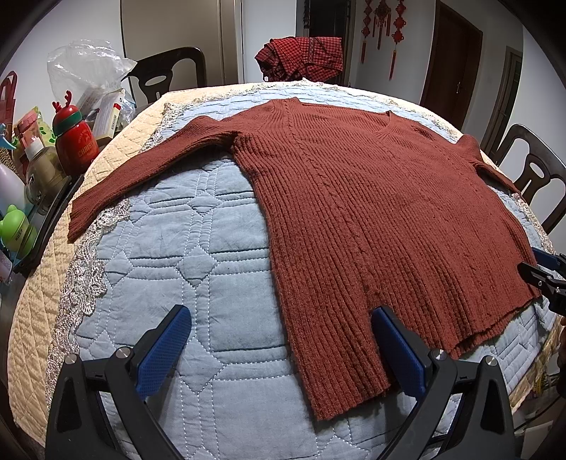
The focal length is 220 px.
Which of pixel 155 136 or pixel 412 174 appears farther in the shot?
pixel 155 136

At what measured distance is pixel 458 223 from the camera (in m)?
0.136

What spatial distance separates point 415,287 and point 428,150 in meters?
0.223

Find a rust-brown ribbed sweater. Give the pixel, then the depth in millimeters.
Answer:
[354, 212], 140 millimeters

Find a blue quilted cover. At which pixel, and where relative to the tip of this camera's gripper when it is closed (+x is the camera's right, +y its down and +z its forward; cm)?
(183, 254), offset (-6.0, -2.7, -0.2)

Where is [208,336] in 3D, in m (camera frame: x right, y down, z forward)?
(-0.035, 0.047, 0.098)

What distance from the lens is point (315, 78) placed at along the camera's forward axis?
34.04 inches

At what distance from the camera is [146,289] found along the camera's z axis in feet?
0.363

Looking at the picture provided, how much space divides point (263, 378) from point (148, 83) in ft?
3.004

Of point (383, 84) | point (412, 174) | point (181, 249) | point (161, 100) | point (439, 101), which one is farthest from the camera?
point (383, 84)

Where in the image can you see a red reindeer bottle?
[72,137]

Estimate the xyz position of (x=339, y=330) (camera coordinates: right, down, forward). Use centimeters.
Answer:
(2.8, 4.2, 9.4)

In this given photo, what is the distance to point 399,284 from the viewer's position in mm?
107

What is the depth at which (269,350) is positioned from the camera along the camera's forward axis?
9.5cm

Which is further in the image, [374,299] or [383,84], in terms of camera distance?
[383,84]

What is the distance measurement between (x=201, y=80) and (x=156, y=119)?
0.468 meters

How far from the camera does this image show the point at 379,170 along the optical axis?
176 millimetres

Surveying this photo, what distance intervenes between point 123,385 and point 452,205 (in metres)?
0.248

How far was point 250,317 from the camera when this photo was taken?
10.5cm

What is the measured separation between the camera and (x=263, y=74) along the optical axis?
0.878 metres
